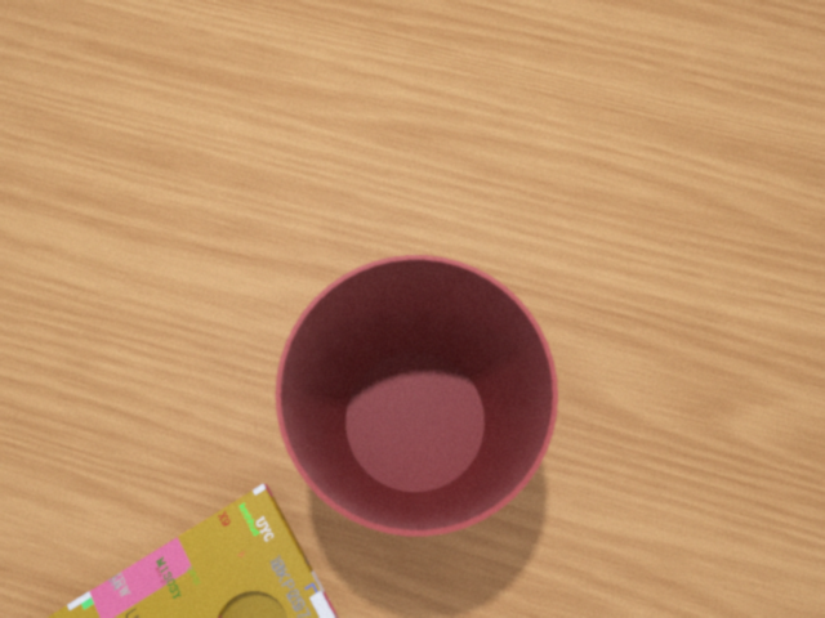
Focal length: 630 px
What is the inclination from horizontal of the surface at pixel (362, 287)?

About 89 deg.

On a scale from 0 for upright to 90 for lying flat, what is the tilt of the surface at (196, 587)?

About 90 deg.

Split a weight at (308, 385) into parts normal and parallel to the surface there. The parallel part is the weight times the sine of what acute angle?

About 85 deg.

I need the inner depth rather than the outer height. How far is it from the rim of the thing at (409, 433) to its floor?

About 10.1 cm.

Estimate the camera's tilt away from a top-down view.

About 16 deg.

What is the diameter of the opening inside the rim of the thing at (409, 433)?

About 9.1 cm.

